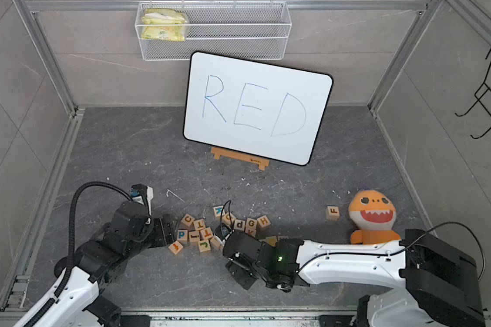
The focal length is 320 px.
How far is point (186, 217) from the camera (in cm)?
91.6
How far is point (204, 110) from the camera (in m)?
1.01
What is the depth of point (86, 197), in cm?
99.7
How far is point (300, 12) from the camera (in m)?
0.98
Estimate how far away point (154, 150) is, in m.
1.10
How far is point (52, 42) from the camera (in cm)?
106.3
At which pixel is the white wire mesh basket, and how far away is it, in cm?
(170, 30), 88.8 cm
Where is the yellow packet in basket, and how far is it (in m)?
(164, 25), 0.888 m
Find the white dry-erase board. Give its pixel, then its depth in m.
(236, 104), 0.981 m
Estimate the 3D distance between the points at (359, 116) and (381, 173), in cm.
26.0
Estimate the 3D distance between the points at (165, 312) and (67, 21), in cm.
89.4
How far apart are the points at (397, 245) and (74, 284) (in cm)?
51.3
